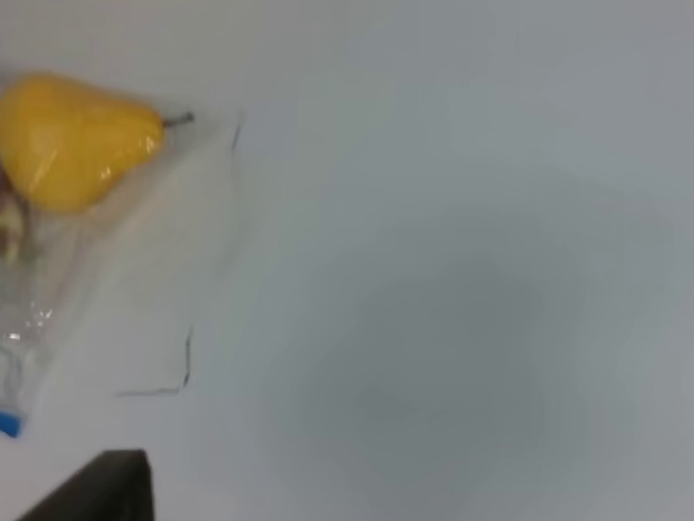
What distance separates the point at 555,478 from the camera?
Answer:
The depth is 16.2 in.
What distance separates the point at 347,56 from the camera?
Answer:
The depth is 25.8 in.
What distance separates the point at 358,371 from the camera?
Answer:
The depth is 18.3 in.
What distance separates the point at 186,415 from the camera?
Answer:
The depth is 18.0 in.
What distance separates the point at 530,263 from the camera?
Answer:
The depth is 19.8 in.
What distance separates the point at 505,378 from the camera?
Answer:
The depth is 17.8 in.
